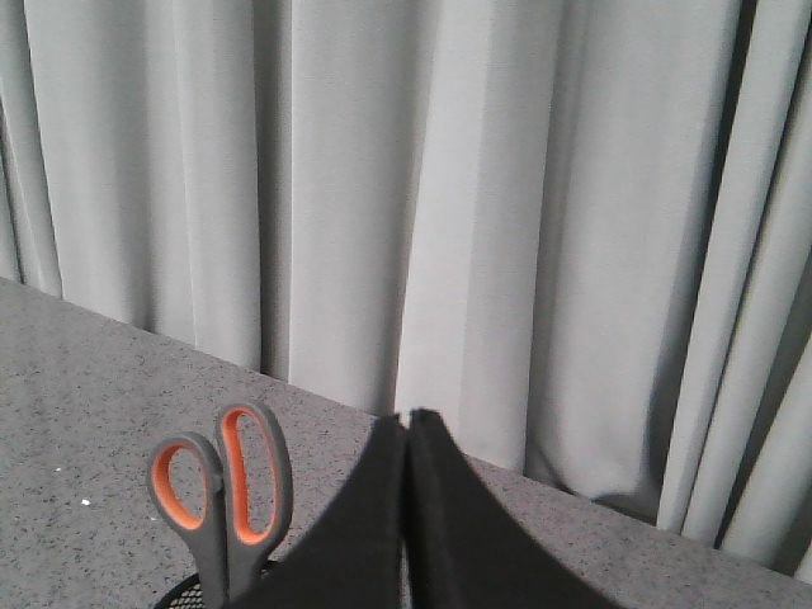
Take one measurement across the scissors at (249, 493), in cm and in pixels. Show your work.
Physical size ≈ 6.4 cm
Edge pixels: (176, 531), (291, 473)
Size in the image = √((291 − 176)² + (531 − 473)²) = 129 px
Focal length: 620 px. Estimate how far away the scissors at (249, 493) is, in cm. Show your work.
Depth = focal length × physical size / size in the image = 620 × 6.4 / 129 = 30.8 cm
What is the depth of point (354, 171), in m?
0.52
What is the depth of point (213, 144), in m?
0.54
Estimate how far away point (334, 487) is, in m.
0.50
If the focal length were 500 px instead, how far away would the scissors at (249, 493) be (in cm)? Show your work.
Depth = focal length × physical size / size in the image = 500 × 6.4 / 129 = 24.8 cm
